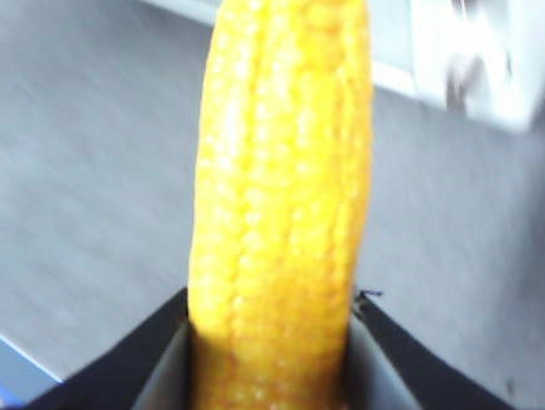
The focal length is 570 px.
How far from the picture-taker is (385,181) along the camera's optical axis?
1.168 ft

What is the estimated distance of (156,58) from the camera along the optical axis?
0.431 m

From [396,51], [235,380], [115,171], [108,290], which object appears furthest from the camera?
[115,171]

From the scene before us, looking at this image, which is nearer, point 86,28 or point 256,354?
point 256,354

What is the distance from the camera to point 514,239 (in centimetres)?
32.6

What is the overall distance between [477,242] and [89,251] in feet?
0.823

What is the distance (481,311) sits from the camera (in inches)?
12.51

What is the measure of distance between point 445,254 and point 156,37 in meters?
0.269

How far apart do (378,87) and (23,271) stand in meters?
0.274

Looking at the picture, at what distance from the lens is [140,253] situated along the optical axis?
1.248 ft

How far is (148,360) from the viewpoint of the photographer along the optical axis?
9.5 cm

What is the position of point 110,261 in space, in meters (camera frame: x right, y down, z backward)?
(-0.109, 0.038, -0.384)

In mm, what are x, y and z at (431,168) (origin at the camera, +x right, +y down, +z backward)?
(98, -22, -351)

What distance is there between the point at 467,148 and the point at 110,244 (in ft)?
0.790

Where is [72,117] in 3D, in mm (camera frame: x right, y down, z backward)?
(-152, -67, -433)

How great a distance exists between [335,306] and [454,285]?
0.783 feet

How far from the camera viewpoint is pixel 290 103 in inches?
3.88

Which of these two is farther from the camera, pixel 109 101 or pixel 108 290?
pixel 109 101

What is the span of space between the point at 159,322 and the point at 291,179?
0.123 ft

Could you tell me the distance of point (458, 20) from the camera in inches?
9.93

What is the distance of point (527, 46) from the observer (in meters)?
0.246

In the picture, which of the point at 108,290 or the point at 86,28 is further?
the point at 86,28

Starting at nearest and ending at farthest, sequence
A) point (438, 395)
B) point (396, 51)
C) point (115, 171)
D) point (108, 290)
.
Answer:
point (438, 395)
point (396, 51)
point (108, 290)
point (115, 171)
